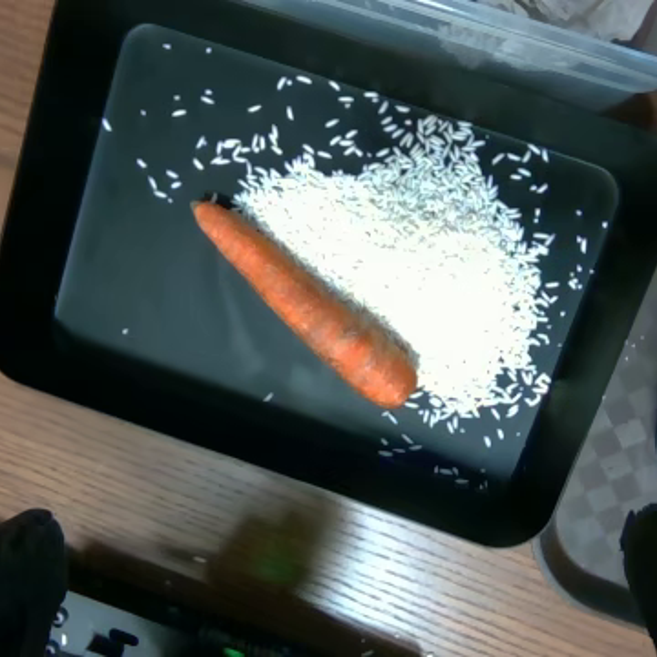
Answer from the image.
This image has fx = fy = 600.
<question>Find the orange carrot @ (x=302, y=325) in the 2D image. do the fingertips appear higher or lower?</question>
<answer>Lower.</answer>
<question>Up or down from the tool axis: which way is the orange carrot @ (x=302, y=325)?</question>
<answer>Down.</answer>
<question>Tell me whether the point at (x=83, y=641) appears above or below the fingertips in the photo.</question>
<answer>Below.</answer>
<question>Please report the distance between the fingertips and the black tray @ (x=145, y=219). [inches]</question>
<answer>9.3 inches.</answer>
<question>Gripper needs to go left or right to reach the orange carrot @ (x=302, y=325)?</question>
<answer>Left.</answer>
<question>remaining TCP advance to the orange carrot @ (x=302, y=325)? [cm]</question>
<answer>17.3 centimeters.</answer>
